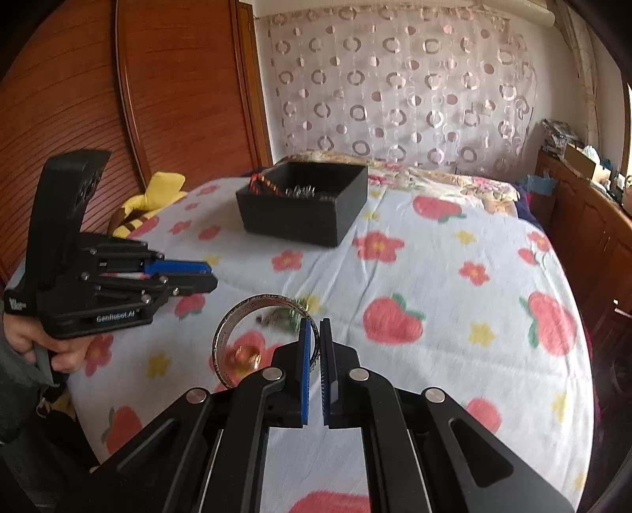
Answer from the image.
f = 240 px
**6.6 centimeters: is the point at (319, 450) farther than that from the camera?
A) Yes
B) No**
A

**What's the distance between the point at (343, 93) and the point at (423, 221)?
A) 89.8 centimeters
B) 195.9 centimeters**
B

**How far into the scene is the point at (423, 221), counting from the camera?
A) 9.9 centimeters
B) 28.9 centimeters
C) 16.9 centimeters**
B

**Seen from the camera, which is farther off, the point at (343, 93) or the point at (423, 86)?
A) the point at (343, 93)
B) the point at (423, 86)**
A

**does the camera sit more than 20 centimeters from the point at (224, 262)
A) Yes
B) No**
A

**distance from camera to the point at (181, 124)?
A) 173.7 centimeters
B) 81.1 centimeters**
B

